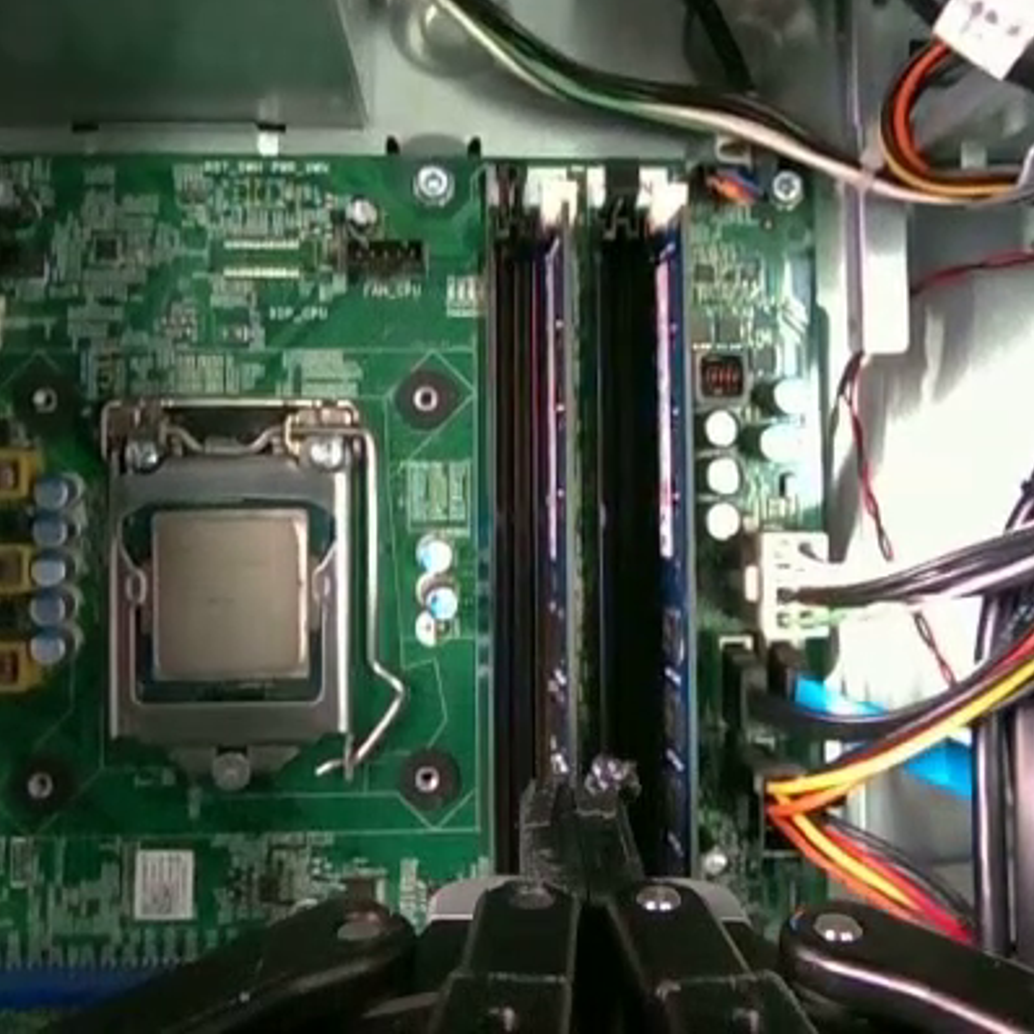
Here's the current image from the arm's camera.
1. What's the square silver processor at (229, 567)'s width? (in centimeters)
2.9 cm.
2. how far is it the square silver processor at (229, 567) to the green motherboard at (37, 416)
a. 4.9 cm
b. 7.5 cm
a. 4.9 cm
